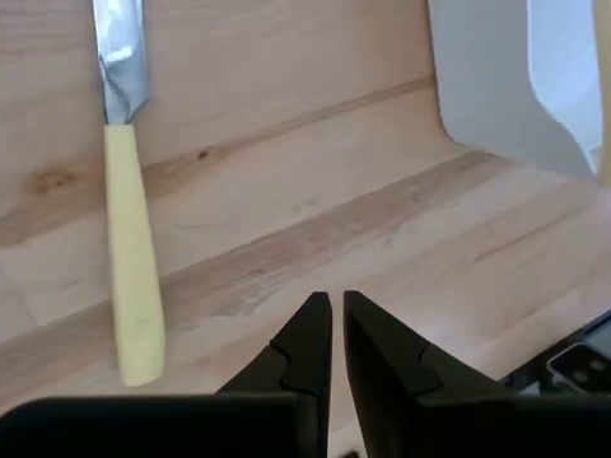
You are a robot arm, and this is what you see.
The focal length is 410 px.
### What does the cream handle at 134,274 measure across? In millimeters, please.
roughly 16 millimeters

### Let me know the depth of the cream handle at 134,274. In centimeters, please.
roughly 16 centimeters

